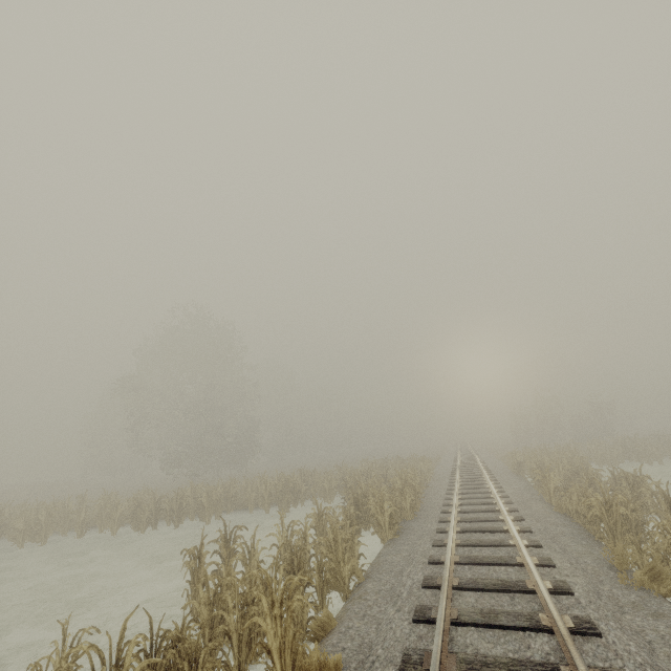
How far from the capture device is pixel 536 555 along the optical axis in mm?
7391

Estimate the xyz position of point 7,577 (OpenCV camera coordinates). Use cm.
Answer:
(-1193, 880, 1222)

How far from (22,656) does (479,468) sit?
926 inches

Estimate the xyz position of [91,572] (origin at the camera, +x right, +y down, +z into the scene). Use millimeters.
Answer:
(-8622, 8400, 11867)

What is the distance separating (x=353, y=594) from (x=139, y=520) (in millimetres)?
14352

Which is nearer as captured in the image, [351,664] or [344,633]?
[351,664]

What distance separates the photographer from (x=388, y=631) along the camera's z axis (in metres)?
5.13

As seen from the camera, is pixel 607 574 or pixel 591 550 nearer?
pixel 607 574

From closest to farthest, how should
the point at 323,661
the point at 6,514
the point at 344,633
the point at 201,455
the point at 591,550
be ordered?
1. the point at 323,661
2. the point at 344,633
3. the point at 591,550
4. the point at 6,514
5. the point at 201,455

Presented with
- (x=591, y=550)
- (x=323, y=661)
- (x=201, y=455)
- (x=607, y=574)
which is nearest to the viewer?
(x=323, y=661)

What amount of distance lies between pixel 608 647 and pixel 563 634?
0.64m

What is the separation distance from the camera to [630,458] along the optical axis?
2473 centimetres

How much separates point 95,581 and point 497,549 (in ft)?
41.0

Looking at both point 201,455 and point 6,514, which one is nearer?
point 6,514

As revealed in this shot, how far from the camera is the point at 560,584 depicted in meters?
5.86

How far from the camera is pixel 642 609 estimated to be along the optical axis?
207 inches

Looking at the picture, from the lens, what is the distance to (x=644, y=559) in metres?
7.46

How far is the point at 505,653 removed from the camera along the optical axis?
430 cm

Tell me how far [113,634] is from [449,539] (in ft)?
26.6

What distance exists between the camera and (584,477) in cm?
1421
